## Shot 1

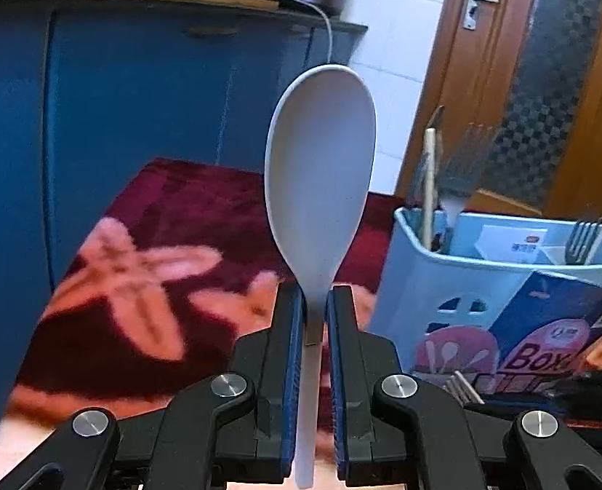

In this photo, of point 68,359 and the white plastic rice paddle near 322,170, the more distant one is point 68,359.
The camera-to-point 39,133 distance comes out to 0.54 metres.
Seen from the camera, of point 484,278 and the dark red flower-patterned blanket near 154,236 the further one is the dark red flower-patterned blanket near 154,236.
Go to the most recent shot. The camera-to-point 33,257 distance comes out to 0.61 metres.
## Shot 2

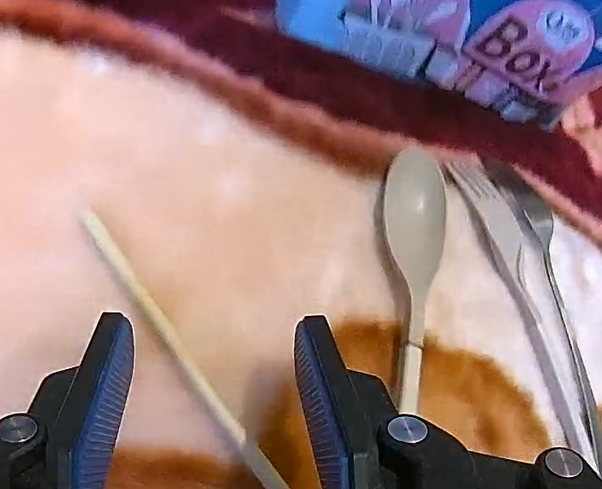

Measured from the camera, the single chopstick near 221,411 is 0.13 metres away.
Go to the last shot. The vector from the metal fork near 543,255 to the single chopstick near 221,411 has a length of 0.16 metres.
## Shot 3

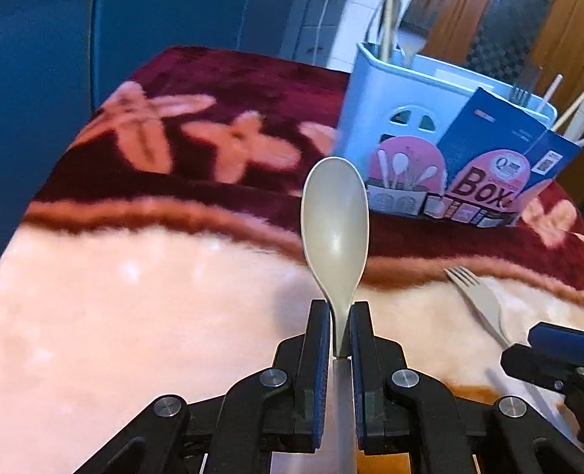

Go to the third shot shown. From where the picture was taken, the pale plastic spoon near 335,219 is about 0.14 metres away.
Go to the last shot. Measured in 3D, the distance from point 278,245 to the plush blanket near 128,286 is 0.09 metres.
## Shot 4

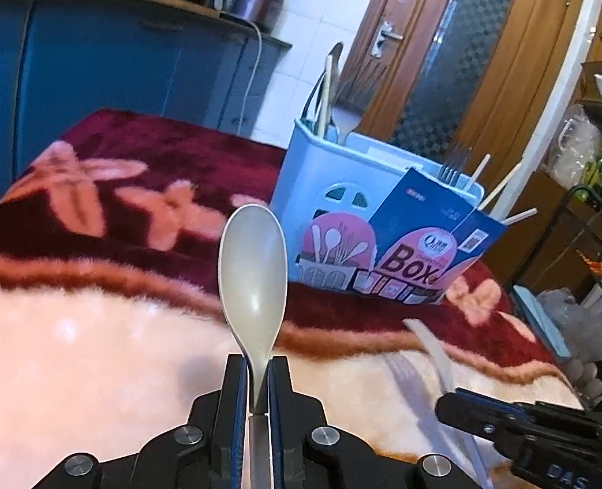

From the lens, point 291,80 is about 1.49 metres away.
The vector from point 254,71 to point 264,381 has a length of 1.40 metres.
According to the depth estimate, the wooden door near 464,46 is 1.23 metres from the camera.
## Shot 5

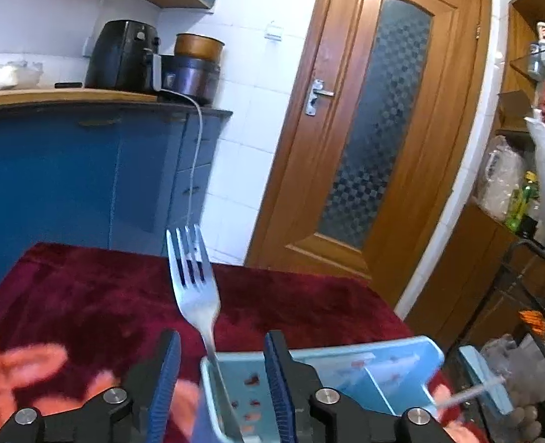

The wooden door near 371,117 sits 1.31 metres from the camera.
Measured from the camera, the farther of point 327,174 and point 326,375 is point 327,174.
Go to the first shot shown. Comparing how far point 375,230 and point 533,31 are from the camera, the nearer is point 375,230.
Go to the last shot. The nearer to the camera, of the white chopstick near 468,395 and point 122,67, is the white chopstick near 468,395.
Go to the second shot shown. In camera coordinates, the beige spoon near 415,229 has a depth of 0.19 metres.
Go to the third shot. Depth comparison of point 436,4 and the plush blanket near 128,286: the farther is point 436,4.
